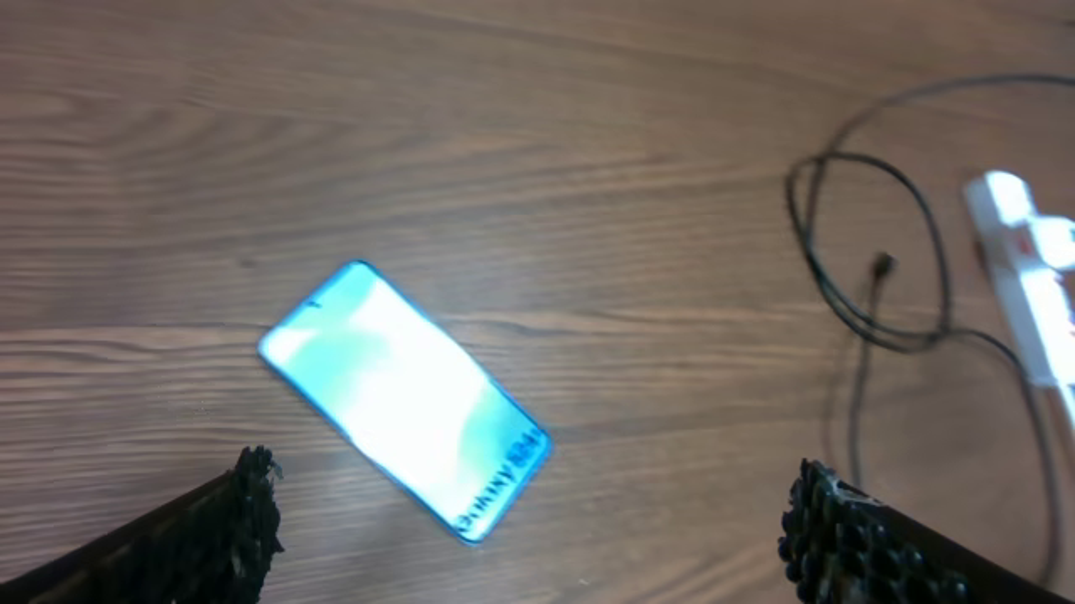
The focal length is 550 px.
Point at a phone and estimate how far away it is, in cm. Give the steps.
Position in the image: (393, 383)
Edge pixels: (304, 300), (514, 496)
Size in pixels = sqrt((514 - 304)^2 + (496 - 300)^2) = 287 px
True size: about 15.8 cm
Depth = focal length * true size / size in pixels = 550 * 15.8 / 287 = 30.3 cm
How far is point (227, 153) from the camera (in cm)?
30.4
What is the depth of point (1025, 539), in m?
0.458
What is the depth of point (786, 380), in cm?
40.7
